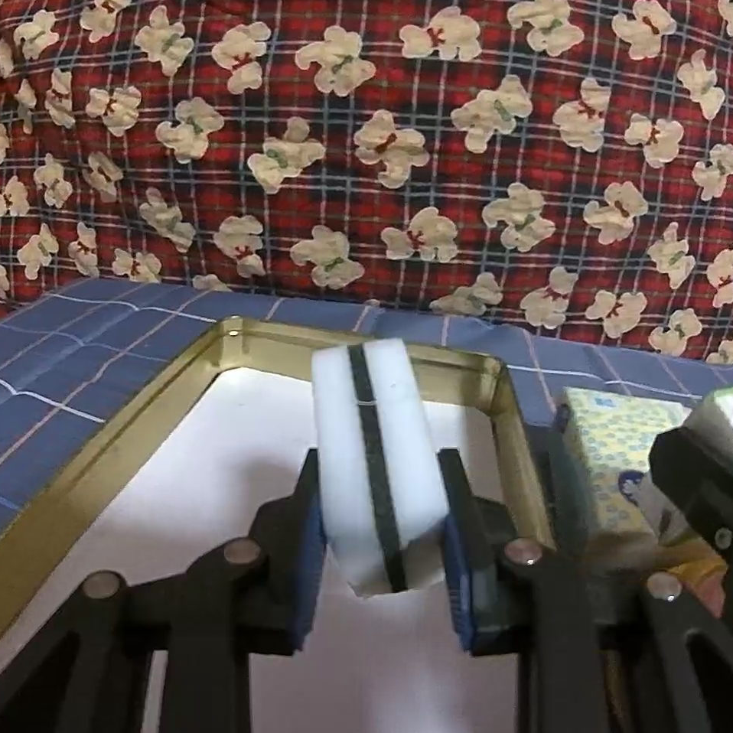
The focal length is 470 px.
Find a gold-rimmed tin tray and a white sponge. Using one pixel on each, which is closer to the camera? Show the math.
Gold-rimmed tin tray: at (53, 521), depth ≈ 14.4 cm
White sponge: at (380, 479), depth ≈ 9.8 cm
Compare the depths: 9.8 < 14.4
Answer: white sponge
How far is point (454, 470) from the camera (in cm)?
10.6
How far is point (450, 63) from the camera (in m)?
0.37
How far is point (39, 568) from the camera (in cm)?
13.4
